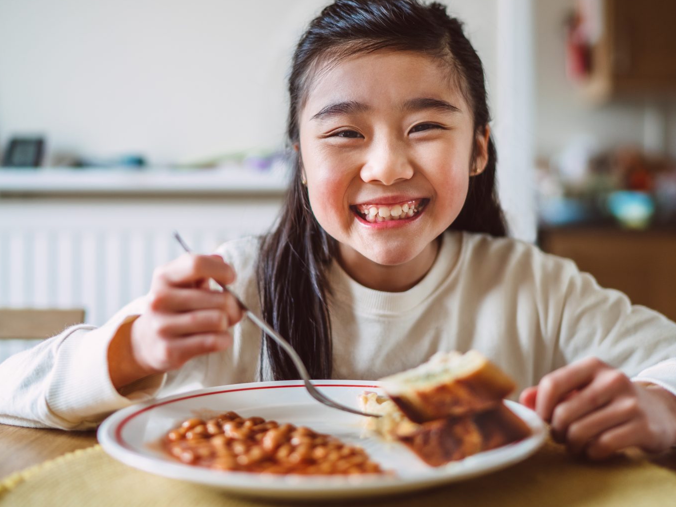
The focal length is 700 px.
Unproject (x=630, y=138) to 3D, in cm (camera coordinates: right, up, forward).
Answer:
(151, 60, 354)

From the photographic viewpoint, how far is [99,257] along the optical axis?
88.1 inches

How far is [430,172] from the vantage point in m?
0.88

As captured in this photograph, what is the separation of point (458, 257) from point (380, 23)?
1.25 feet

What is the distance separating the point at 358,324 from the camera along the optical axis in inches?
40.3

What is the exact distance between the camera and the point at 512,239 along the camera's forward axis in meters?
1.15

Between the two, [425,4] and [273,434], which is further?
[425,4]

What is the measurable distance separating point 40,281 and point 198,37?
92 centimetres

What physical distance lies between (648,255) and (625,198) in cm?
39

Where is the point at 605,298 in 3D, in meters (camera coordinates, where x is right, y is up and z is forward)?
(0.39, -0.07, 1.00)

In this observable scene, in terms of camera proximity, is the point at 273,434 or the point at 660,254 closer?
the point at 273,434

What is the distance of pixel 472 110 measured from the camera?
1.00m

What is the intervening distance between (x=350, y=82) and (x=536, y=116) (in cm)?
290

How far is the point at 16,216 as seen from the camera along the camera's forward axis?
2.27 m

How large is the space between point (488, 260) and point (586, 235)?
194cm

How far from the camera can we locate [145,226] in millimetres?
2265

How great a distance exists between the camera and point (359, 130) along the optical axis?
88 cm

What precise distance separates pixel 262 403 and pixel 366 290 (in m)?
0.33

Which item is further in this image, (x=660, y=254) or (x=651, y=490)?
(x=660, y=254)

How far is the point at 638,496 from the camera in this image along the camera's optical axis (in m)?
0.50

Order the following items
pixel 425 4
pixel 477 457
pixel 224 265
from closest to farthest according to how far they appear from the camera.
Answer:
pixel 477 457 < pixel 224 265 < pixel 425 4

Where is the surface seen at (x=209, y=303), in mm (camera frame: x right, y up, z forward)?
(-117, -45, 648)

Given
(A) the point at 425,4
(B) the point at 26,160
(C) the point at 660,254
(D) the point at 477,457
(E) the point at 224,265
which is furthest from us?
(C) the point at 660,254
